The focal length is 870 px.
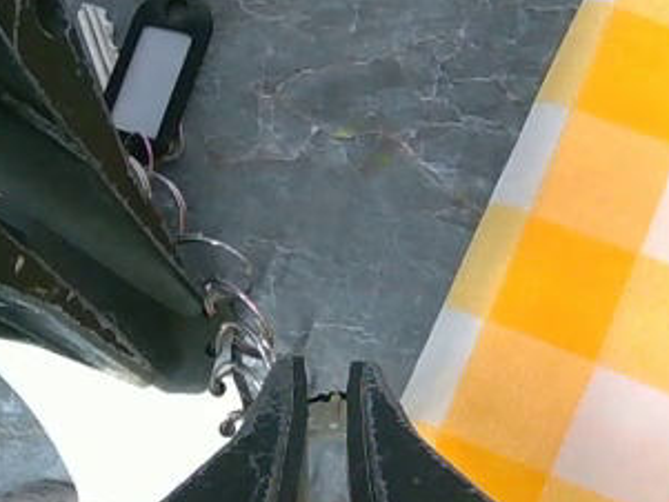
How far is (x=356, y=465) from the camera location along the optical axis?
0.327ft

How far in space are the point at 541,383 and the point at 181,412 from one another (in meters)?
0.09

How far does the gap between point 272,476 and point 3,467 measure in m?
0.15

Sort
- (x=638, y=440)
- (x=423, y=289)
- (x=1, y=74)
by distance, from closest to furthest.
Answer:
(x=1, y=74)
(x=638, y=440)
(x=423, y=289)

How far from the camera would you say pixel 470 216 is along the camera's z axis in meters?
0.21

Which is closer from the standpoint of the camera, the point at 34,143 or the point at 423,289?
the point at 34,143

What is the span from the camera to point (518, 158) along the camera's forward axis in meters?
0.20

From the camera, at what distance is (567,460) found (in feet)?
0.61

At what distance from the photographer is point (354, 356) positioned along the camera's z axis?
0.21 meters

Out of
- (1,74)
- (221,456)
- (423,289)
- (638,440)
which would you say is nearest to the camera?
(221,456)

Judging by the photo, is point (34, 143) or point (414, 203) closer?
point (34, 143)

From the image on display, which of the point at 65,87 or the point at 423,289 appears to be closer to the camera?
the point at 65,87

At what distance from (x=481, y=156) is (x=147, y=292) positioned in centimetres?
8.6

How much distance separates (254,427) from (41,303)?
69 millimetres

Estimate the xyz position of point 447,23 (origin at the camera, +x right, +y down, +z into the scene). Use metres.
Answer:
(0.028, -0.057, 0.217)

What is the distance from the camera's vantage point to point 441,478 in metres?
0.10

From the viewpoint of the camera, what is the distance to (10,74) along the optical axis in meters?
0.15

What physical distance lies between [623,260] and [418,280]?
47mm

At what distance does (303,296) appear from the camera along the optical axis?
0.21 m

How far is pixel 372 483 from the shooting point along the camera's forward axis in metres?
0.09

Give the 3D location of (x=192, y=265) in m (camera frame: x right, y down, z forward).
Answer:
(-0.035, 0.004, 0.218)

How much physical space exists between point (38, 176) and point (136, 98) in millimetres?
53

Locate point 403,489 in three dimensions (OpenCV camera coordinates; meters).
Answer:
(0.007, 0.025, 0.091)
